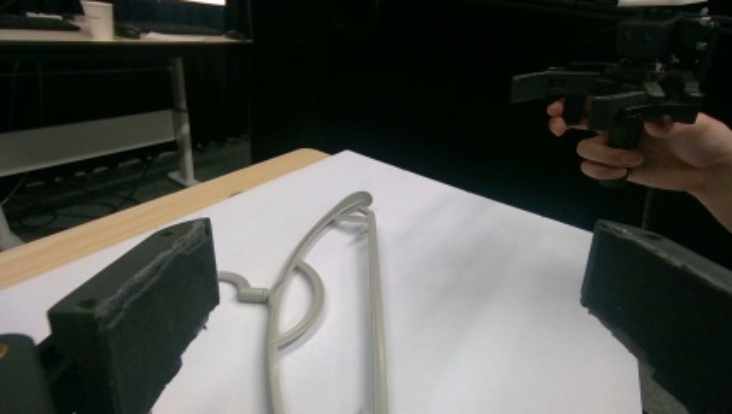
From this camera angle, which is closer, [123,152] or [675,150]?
[675,150]

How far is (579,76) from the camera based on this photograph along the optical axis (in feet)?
1.117

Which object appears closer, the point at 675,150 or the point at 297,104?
the point at 675,150

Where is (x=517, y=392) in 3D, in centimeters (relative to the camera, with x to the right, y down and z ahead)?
(12.5, 15.3, 30.8)

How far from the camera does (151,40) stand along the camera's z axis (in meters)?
1.152

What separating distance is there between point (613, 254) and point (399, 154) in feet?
4.225

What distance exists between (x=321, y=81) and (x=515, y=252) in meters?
1.197

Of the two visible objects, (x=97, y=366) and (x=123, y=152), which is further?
(x=123, y=152)

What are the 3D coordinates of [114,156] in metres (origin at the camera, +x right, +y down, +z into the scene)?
(-1.394, -0.284, 2.062)

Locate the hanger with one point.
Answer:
(373, 285)

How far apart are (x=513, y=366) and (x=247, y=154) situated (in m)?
2.433

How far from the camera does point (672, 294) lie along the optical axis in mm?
68

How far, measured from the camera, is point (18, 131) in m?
1.392

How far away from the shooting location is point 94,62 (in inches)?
65.71

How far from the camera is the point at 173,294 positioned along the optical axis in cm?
7.1

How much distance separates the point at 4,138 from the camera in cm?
135.6

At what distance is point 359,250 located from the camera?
17.97 inches

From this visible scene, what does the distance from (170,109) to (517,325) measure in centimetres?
194.2
